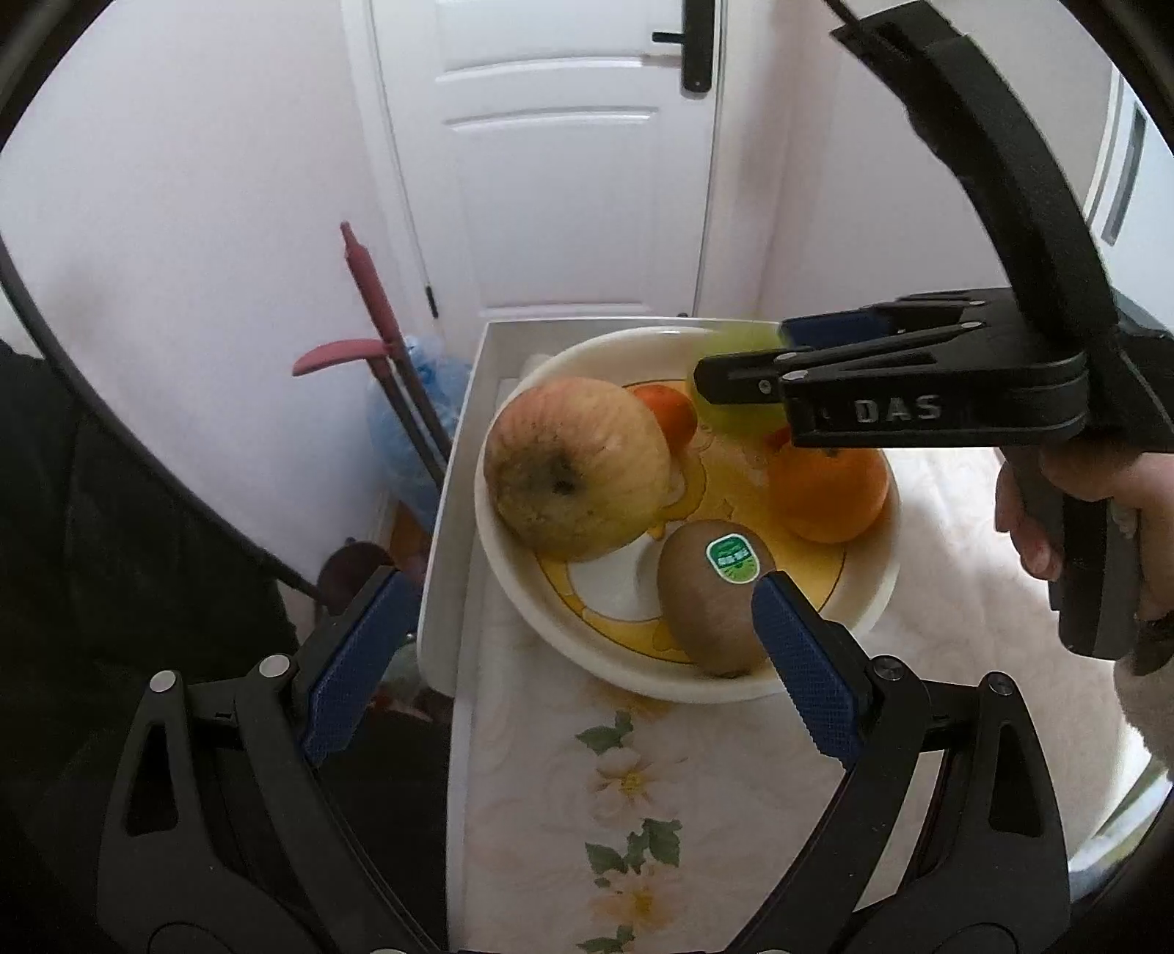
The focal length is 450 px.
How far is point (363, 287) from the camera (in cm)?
31.2
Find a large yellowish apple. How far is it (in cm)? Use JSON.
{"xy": [577, 455], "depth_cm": 14.9}
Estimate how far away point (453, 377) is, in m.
0.777
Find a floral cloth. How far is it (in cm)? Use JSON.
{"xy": [621, 823], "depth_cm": 12.7}
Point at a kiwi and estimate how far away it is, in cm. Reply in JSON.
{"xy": [711, 564], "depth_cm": 15.1}
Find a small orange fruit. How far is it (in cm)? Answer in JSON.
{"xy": [825, 494], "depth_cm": 16.6}
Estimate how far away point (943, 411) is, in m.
0.076
